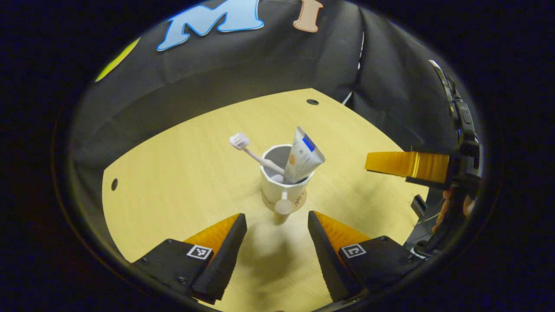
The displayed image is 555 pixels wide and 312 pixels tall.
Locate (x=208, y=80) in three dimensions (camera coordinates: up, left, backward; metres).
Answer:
(0.304, 0.239, -0.363)

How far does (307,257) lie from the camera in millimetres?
178

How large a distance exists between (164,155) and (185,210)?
21.4 centimetres

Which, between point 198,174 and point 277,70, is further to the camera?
point 277,70

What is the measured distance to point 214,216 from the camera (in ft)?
0.73

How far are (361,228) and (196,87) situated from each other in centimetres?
65.5

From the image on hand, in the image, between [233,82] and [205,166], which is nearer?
[205,166]

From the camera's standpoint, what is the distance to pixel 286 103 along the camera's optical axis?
19.82 inches

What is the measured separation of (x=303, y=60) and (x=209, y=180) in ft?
2.05

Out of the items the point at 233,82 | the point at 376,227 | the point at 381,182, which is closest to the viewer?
the point at 376,227

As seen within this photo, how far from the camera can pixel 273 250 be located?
188 mm

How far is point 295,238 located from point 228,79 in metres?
0.56

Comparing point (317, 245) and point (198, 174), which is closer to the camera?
point (317, 245)

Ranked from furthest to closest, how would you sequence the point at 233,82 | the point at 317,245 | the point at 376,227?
the point at 233,82, the point at 376,227, the point at 317,245

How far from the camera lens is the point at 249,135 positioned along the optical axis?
373 mm

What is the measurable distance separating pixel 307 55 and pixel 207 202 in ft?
2.30

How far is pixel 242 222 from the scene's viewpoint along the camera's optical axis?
0.12 meters

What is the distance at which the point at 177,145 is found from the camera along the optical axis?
1.088ft

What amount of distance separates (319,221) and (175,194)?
30.0cm

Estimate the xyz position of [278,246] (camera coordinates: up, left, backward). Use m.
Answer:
(-0.177, -0.001, -0.193)

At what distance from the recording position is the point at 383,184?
284 mm

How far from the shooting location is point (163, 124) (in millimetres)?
374

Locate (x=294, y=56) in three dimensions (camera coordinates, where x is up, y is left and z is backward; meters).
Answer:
(0.479, -0.071, -0.420)
